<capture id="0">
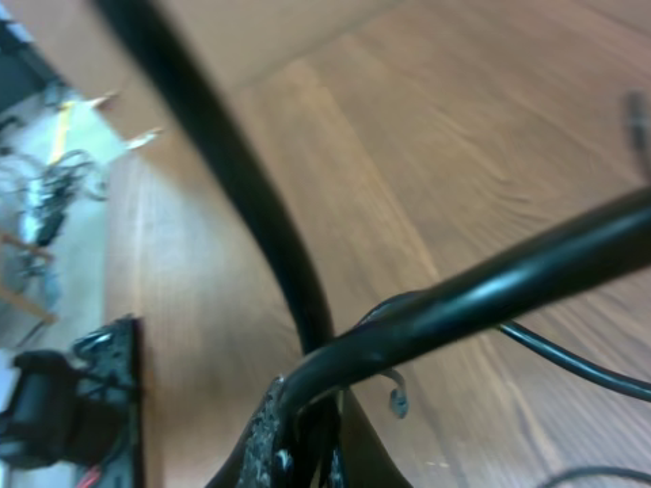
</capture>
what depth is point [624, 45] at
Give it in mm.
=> 552
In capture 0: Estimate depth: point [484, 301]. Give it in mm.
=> 52
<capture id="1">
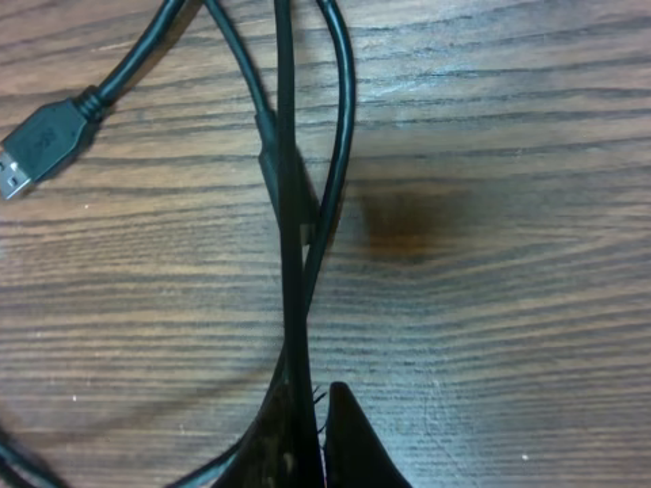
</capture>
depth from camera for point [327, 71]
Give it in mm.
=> 129
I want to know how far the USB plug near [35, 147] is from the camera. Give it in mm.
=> 138
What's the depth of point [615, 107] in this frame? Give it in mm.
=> 121
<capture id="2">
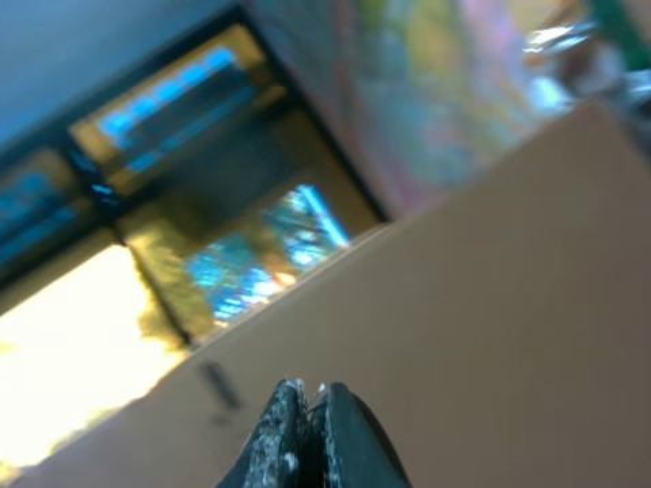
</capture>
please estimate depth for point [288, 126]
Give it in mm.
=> 2675
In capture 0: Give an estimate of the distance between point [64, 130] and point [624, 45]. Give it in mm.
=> 3455
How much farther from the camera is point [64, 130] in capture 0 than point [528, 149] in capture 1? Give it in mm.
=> 2989
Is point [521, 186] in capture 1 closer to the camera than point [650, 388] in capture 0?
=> Yes
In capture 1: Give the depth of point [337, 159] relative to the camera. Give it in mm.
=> 131
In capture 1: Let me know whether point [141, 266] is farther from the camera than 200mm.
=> No
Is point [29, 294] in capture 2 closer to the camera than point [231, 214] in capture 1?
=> No
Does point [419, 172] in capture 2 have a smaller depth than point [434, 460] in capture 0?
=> No
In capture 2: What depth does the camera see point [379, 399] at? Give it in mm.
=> 519
